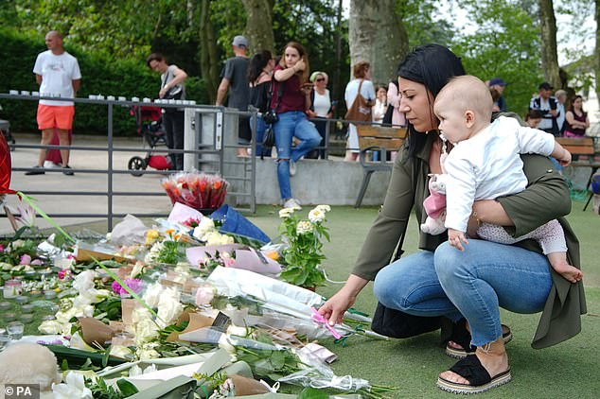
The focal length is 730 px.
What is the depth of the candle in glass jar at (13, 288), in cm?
421.5
